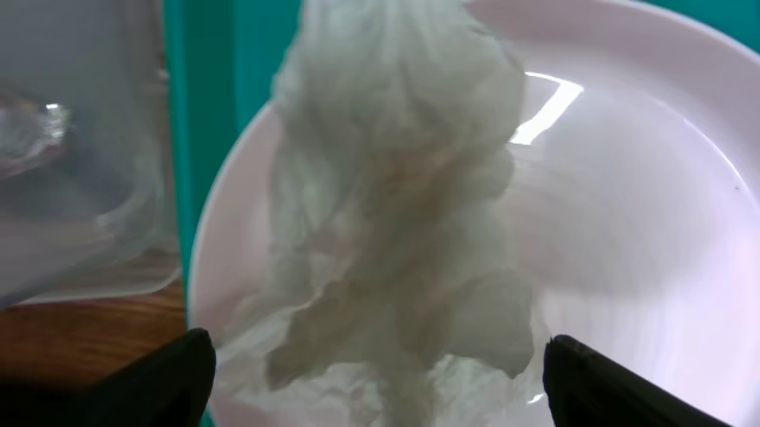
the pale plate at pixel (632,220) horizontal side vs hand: right
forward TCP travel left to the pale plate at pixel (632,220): 3.1 cm
